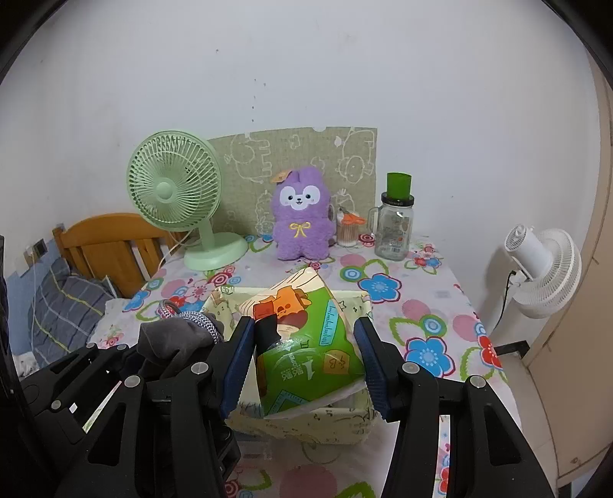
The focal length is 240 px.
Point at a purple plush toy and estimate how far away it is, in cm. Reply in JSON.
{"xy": [303, 230], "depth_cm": 49.9}
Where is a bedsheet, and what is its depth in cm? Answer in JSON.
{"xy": [422, 312], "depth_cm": 36.1}
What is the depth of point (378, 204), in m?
0.585
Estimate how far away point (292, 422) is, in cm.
15.9
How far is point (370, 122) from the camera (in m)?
0.479
